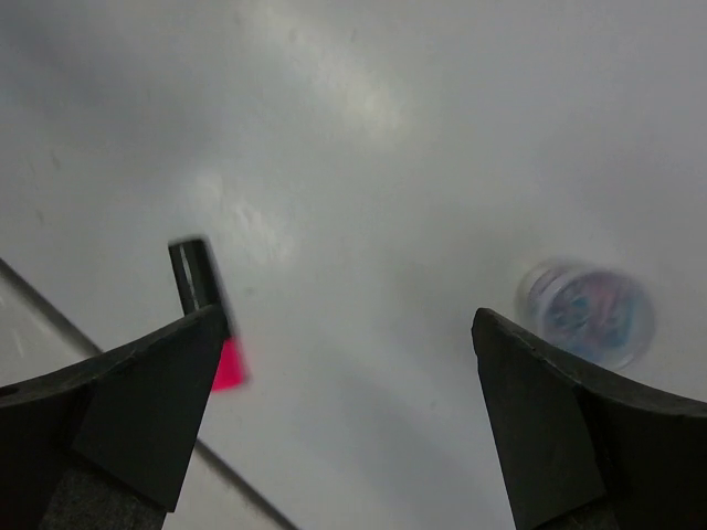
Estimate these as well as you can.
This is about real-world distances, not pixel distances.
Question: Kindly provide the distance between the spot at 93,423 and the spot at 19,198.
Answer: 30.0 centimetres

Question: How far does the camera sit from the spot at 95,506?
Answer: 8.1 centimetres

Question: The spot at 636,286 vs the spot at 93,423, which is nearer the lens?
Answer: the spot at 93,423

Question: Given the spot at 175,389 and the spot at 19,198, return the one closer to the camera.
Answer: the spot at 175,389

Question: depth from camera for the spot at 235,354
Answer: 29.6 centimetres

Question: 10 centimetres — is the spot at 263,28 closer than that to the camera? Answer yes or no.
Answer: no

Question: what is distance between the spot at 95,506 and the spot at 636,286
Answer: 29.0 centimetres

